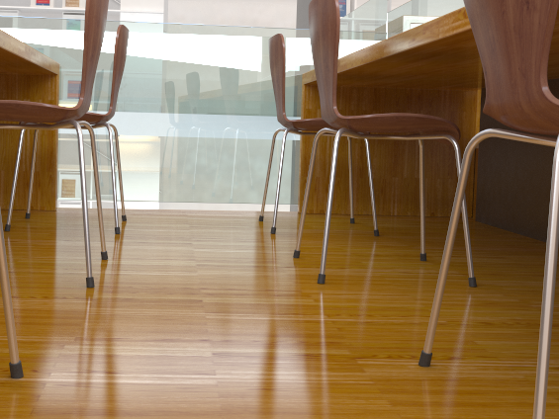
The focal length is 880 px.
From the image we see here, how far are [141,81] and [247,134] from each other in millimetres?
511

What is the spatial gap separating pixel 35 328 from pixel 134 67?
2331mm

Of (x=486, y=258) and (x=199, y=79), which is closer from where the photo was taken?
(x=486, y=258)

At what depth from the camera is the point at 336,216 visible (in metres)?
3.73

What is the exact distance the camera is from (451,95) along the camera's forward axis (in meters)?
3.85

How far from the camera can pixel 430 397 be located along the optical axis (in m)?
1.21

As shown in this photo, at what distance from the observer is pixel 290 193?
12.7 ft

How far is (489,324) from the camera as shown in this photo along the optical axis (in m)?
1.70

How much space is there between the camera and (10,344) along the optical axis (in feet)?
3.90

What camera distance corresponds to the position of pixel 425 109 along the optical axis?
3.85 meters

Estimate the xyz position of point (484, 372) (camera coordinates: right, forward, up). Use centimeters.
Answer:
(31, 136, -24)

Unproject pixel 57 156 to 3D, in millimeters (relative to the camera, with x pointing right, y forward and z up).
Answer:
(-914, 3558, 218)

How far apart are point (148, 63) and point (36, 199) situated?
0.75 metres

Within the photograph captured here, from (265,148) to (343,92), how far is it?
414 millimetres

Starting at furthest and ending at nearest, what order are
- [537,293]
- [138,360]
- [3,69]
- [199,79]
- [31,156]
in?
1. [199,79]
2. [31,156]
3. [3,69]
4. [537,293]
5. [138,360]

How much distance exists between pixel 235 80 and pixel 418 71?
1126 millimetres

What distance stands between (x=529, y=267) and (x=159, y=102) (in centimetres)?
182

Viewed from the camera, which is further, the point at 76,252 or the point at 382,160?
the point at 382,160

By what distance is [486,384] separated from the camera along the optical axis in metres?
1.29

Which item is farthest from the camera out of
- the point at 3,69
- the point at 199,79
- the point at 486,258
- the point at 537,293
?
the point at 199,79

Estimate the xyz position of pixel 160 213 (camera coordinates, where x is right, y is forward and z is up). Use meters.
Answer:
(-0.49, 3.58, -0.02)

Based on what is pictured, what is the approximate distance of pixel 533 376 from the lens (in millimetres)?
1352

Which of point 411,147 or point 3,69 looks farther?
point 411,147
